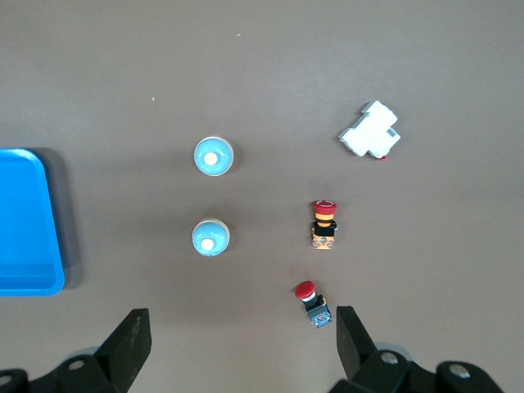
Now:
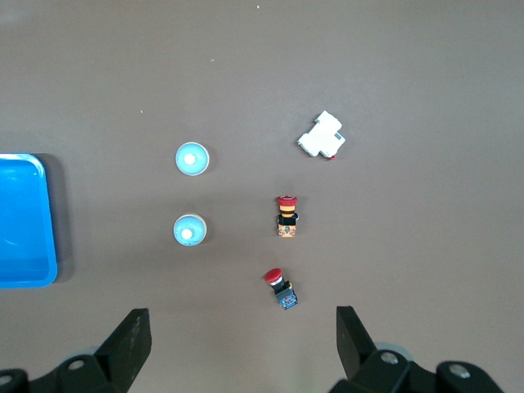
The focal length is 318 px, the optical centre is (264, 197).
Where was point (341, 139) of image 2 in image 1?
[395, 136]
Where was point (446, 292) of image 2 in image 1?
[504, 313]
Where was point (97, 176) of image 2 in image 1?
[104, 174]
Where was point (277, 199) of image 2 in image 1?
[313, 204]
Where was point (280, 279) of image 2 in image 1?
[313, 295]
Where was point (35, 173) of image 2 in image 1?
[34, 171]
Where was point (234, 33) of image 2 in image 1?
[266, 0]
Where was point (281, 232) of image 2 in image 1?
[316, 243]
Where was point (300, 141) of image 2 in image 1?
[343, 137]
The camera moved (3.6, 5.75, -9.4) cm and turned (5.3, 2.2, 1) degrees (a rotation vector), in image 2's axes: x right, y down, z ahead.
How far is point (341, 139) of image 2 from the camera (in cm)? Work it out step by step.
Match in image 1: (395, 136)
Lens distortion: small
Corrected for the turn = (395, 136) rotated by (-5.3, -2.2, -1) degrees = (378, 165)
Parallax in x = 378 − 341 = 37 px
Pixels from centre = 378 − 264 = 114 px
Depth = (focal length × move right − pixels from centre × move ahead) / parallax = (318 × 3.6 − 114 × (-9.4)) / 37 = (1144.8 − (-1071.6)) / 37 = 2216.4 / 37 = 59.9 cm
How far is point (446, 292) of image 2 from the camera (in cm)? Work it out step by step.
Match in image 1: (504, 313)
Lens distortion: small
Corrected for the turn = (504, 313) rotated by (-5.3, -2.2, -1) degrees = (496, 339)
Parallax in x = 496 − 446 = 50 px
Pixels from centre = 496 − 264 = 232 px
Depth = (focal length × move right − pixels from centre × move ahead) / parallax = (318 × 3.6 − 232 × (-9.4)) / 50 = (1144.8 − (-2180.8)) / 50 = 3325.6 / 50 = 66.5 cm
